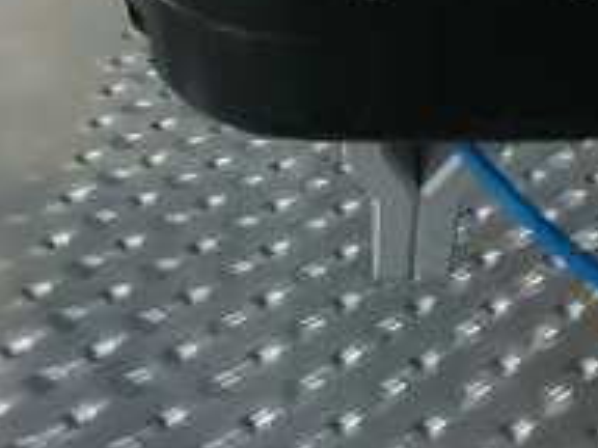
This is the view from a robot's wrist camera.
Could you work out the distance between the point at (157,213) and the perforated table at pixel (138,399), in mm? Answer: 69 mm
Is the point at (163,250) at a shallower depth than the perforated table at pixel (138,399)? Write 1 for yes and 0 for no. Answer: 0
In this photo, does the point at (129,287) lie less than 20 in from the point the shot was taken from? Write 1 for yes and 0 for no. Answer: 1
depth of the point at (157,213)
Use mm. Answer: 276 mm
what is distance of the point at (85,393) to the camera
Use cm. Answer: 22.4 cm
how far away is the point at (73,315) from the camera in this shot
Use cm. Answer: 24.3 cm
